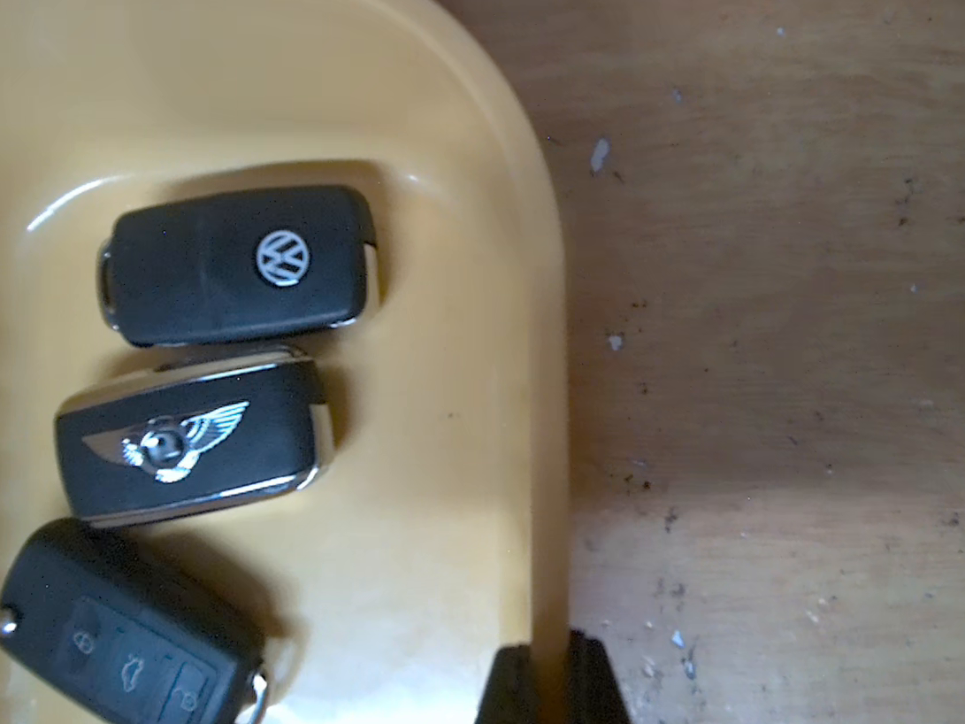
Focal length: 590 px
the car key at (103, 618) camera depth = 14 centimeters
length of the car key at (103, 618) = 7 centimeters
